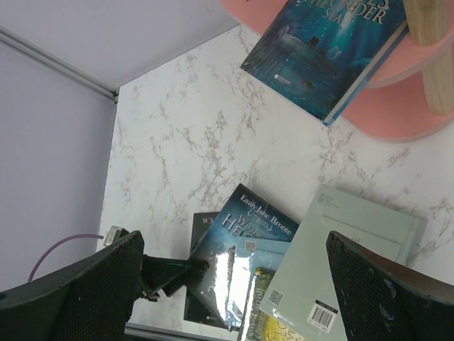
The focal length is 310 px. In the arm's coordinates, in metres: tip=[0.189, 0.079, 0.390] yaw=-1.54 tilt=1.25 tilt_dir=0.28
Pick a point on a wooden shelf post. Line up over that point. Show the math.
Wooden shelf post: at (426, 15)
Where the gripper would land: (392, 270)
Gap right in the image ≈ 0.099 m
Gap up in the image ≈ 0.197 m
Image right, in the arm's axes = (cos(yaw), sin(yaw)) = (cos(-1.54), sin(-1.54)) = (0.031, -1.000)
Image up, in the arm's axes = (-sin(yaw), cos(yaw)) = (1.000, 0.031)
Move = gap right × image right + gap up × image up = 0.099 × (0.031, -1.000) + 0.197 × (1.000, 0.031) = (0.200, -0.093) m
Goal = tip + move = (0.189, 0.079) + (0.200, -0.093) = (0.389, -0.014) m
Distance to move = √(0.200² + (-0.093)²) = 0.221 m
Lined up already (within 0.02 m)? 0.221 ≥ 0.02, so no
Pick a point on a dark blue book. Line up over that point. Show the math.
Dark blue book: at (321, 50)
Where the gripper would land: (392, 270)
Gap right in the image ≈ 0.002 m
Gap up in the image ≈ 0.223 m
Image right, in the arm's axes = (cos(yaw), sin(yaw)) = (cos(-1.54), sin(-1.54)) = (0.031, -1.000)
Image up, in the arm's axes = (-sin(yaw), cos(yaw)) = (1.000, 0.031)
Move = gap right × image right + gap up × image up = 0.002 × (0.031, -1.000) + 0.223 × (1.000, 0.031) = (0.223, 0.005) m
Goal = tip + move = (0.189, 0.079) + (0.223, 0.005) = (0.412, 0.084) m
Distance to move = √(0.223² + 0.005²) = 0.223 m
Lined up already (within 0.02 m)? 0.223 ≥ 0.02, so no
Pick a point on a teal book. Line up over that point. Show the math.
Teal book: at (299, 297)
Where the gripper would land: (392, 270)
Gap right in the image ≈ -0.115 m
Gap up in the image ≈ -0.034 m
Image right, in the arm's axes = (cos(yaw), sin(yaw)) = (cos(-1.54), sin(-1.54)) = (0.031, -1.000)
Image up, in the arm's axes = (-sin(yaw), cos(yaw)) = (1.000, 0.031)
Move = gap right × image right + gap up × image up = -0.115 × (0.031, -1.000) + (-0.034) × (1.000, 0.031) = (-0.038, 0.114) m
Goal = tip + move = (0.189, 0.079) + (-0.038, 0.114) = (0.151, 0.193) m
Distance to move = √((-0.038)² + 0.114²) = 0.120 m
Lined up already (within 0.02 m)? 0.120 ≥ 0.02, so no
